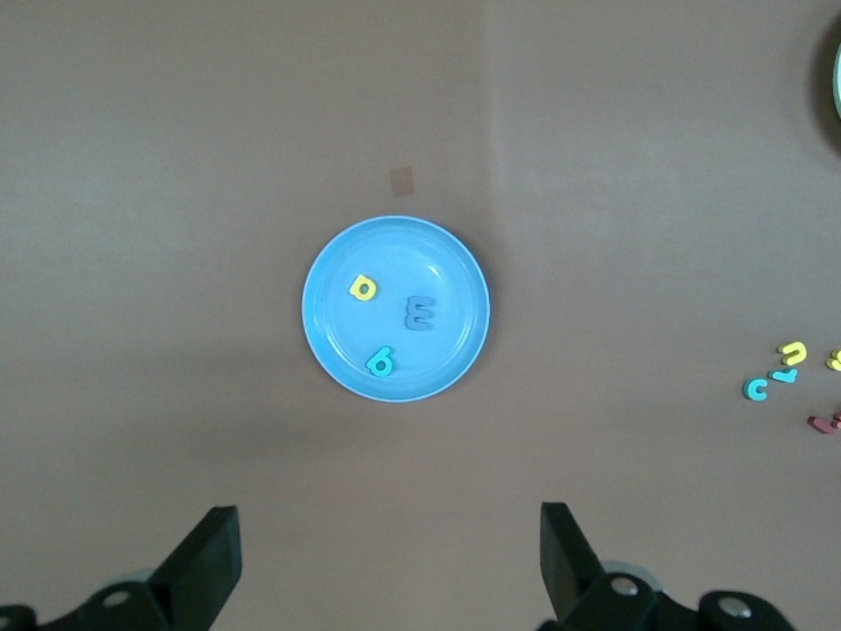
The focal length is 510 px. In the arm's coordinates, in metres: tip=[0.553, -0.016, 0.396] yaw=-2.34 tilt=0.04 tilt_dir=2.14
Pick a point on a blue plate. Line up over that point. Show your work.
Blue plate: pixel (396, 308)
Spot straight below the gripper: (419, 331)
Error right in the picture ≈ -0.024 m
Error up in the picture ≈ 0.027 m
Picture right, in the arm's axes = (cos(yaw), sin(yaw)) = (cos(-2.34), sin(-2.34)) = (-0.696, -0.718)
Picture up, in the arm's axes = (-sin(yaw), cos(yaw)) = (0.718, -0.696)
Move = error right × picture right + error up × picture up = -0.024 × (-0.696, -0.718) + 0.027 × (0.718, -0.696) = (0.036, -0.002) m
New position = tip + move = (0.553, -0.016) + (0.036, -0.002) = (0.589, -0.018) m
Distance to move = √(0.036² + (-0.002)²) = 0.036 m
Lined up already (within 0.02 m)? 0.036 ≥ 0.02, so no
